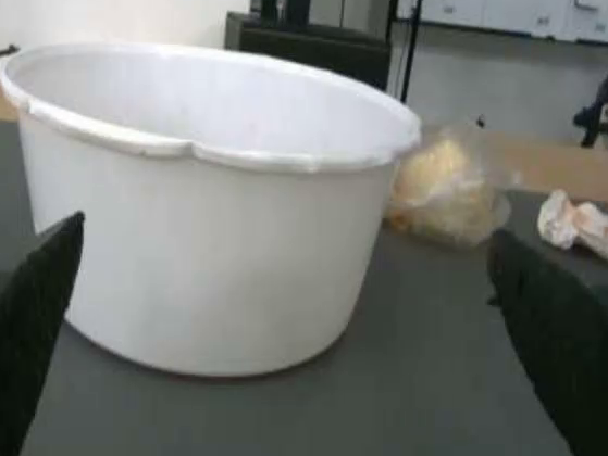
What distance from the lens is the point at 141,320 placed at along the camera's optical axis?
0.756 ft

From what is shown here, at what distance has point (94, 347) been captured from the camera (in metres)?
0.25

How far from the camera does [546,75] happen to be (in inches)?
122.89

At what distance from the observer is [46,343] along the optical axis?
0.11 meters

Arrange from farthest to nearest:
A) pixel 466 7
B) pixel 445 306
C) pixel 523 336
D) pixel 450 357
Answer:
1. pixel 466 7
2. pixel 445 306
3. pixel 450 357
4. pixel 523 336

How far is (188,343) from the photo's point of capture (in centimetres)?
23.5

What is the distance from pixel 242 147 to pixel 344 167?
18.2cm

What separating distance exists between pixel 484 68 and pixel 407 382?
9.927 ft

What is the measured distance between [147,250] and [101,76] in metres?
0.18

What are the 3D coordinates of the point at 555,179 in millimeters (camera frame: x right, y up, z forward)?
(303, 44, 678)

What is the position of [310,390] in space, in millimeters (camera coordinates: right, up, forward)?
(3, -60, 260)

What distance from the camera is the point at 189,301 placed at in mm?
225

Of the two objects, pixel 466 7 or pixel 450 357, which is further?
pixel 466 7

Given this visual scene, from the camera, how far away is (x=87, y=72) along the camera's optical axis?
0.34 meters

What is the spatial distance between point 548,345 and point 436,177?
1.054 feet

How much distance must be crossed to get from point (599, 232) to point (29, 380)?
0.47 metres

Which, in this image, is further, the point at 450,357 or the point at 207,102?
the point at 207,102

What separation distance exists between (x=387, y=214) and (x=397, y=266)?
54mm

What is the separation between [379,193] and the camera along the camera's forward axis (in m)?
0.25

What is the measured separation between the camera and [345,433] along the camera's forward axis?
24.1cm

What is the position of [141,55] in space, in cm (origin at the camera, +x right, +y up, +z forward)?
(-11.7, 9.4, 37.2)

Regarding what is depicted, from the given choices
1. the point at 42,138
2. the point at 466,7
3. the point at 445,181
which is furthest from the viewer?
the point at 466,7

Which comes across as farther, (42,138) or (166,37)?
(166,37)
